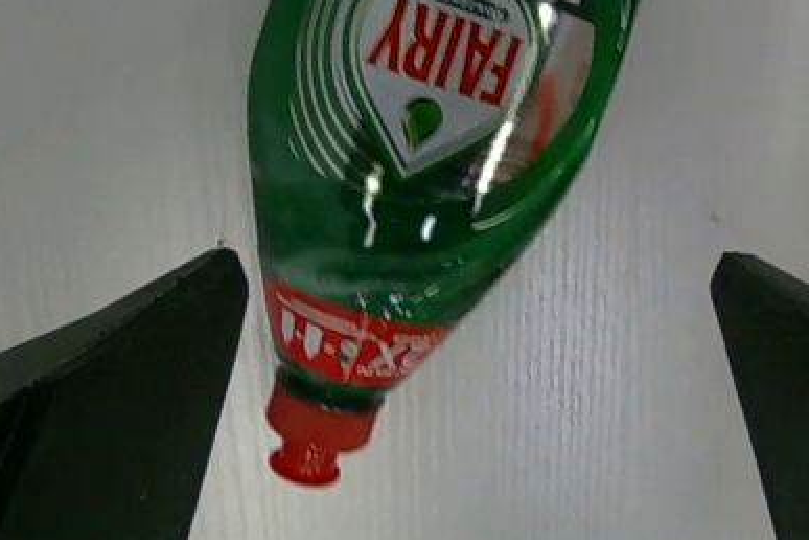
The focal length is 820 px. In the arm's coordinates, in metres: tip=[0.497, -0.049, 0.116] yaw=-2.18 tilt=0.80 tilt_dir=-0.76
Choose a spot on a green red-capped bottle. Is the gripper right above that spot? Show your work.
Green red-capped bottle: pixel (450, 57)
Going straight down, the gripper lands at: (452, 227)
Error right in the picture ≈ -0.001 m
Error up in the picture ≈ 0.042 m
Picture right, in the arm's axes = (cos(yaw), sin(yaw)) = (cos(-2.18), sin(-2.18)) = (-0.572, -0.820)
Picture up, in the arm's axes = (-sin(yaw), cos(yaw)) = (0.820, -0.572)
Move = error right * picture right + error up * picture up = -0.001 * (-0.572, -0.820) + 0.042 * (0.820, -0.572) = (0.035, -0.023) m
Target = tip + move = (0.497, -0.049) + (0.035, -0.023) = (0.532, -0.072) m
Length of the move = sqrt(0.035^2 + (-0.023)^2) = 0.042 m
Lined up (within 0.02 m)? 0.042 >= 0.02, so no
